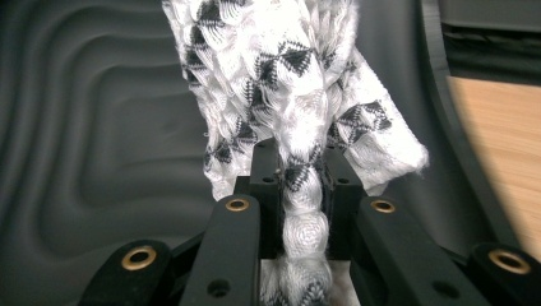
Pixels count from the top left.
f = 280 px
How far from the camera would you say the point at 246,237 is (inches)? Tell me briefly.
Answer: Close to 2.4 in.
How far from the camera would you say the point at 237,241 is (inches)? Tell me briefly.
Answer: Close to 2.4 in.
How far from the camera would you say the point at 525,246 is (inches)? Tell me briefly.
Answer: Close to 8.7 in.
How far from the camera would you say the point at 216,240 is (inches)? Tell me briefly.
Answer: Close to 2.4 in.
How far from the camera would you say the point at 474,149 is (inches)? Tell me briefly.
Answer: Close to 11.6 in.
